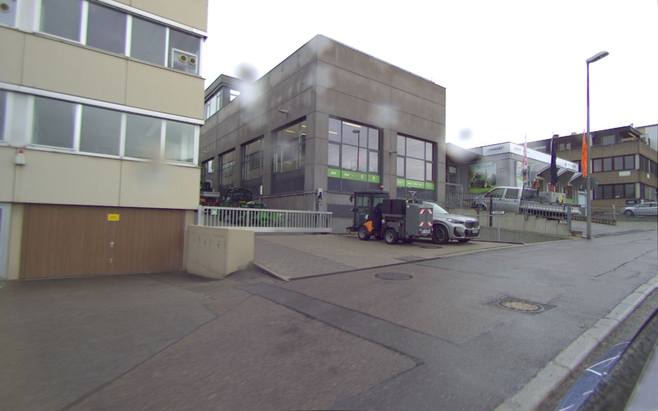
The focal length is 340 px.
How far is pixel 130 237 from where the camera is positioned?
11.3 meters

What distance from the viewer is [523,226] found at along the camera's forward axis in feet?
58.0

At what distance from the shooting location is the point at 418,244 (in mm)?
12492

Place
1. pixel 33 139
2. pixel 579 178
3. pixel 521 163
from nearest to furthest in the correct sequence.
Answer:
pixel 33 139, pixel 521 163, pixel 579 178

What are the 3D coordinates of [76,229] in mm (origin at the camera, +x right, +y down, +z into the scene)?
(-7627, 827, 10481)

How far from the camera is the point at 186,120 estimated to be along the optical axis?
1233 centimetres

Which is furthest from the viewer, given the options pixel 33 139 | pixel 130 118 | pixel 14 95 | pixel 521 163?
pixel 521 163

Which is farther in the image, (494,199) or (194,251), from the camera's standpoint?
(494,199)

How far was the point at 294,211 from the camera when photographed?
14492 mm

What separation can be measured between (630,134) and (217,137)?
50.1 m

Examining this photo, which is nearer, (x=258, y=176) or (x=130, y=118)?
(x=130, y=118)

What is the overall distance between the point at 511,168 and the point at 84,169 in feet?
94.1

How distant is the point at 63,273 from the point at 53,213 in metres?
1.76

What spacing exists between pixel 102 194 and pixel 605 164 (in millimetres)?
51590

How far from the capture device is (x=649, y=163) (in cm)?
4057

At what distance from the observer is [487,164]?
29447 mm

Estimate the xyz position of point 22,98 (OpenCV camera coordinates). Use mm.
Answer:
(-8720, -2875, 9808)

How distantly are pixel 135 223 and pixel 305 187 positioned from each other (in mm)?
7221

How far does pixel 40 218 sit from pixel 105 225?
5.35ft

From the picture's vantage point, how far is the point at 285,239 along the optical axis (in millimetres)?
12534

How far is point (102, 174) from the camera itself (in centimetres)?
1082

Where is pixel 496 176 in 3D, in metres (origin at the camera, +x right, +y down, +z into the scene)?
(14.49, -2.01, 28.73)
